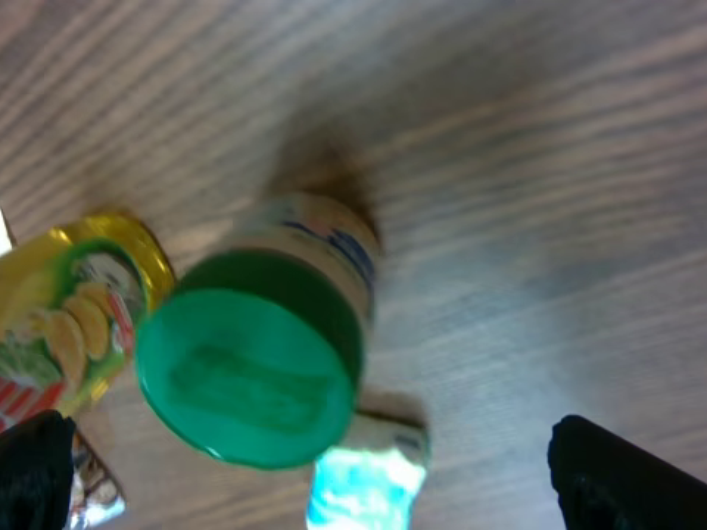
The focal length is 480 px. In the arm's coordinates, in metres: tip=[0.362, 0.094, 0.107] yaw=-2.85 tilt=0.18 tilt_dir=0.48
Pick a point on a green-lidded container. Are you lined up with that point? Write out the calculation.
Green-lidded container: at (254, 339)
Going straight down, the gripper lands at: (350, 320)
Offset right in the image ≈ -0.025 m
Offset up in the image ≈ -0.002 m
Image right, in the arm's axes = (cos(yaw), sin(yaw)) = (cos(-2.85), sin(-2.85)) = (-0.958, -0.287)
Image up, in the arm's axes = (-sin(yaw), cos(yaw)) = (0.287, -0.958)
Move = offset right × image right + offset up × image up = -0.025 × (-0.958, -0.287) + (-0.002) × (0.287, -0.958) = (0.023, 0.009) m
New position = tip + move = (0.362, 0.094) + (0.023, 0.009) = (0.385, 0.103) m
Length of the move = √(0.023² + 0.009²) = 0.025 m
Lined up (within 0.02 m)? 0.025 ≥ 0.02, so no
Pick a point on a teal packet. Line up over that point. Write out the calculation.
Teal packet: at (371, 470)
Going straight down, the gripper lands at: (350, 320)
Offset right in the image ≈ 0.007 m
Offset up in the image ≈ -0.112 m
Image right, in the arm's axes = (cos(yaw), sin(yaw)) = (cos(-2.85), sin(-2.85)) = (-0.958, -0.287)
Image up, in the arm's axes = (-sin(yaw), cos(yaw)) = (0.287, -0.958)
Move = offset right × image right + offset up × image up = 0.007 × (-0.958, -0.287) + (-0.112) × (0.287, -0.958) = (-0.039, 0.105) m
New position = tip + move = (0.362, 0.094) + (-0.039, 0.105) = (0.323, 0.199) m
Length of the move = √((-0.039)² + 0.105²) = 0.112 m
Already lined up (within 0.02 m)? 0.112 ≥ 0.02, so no
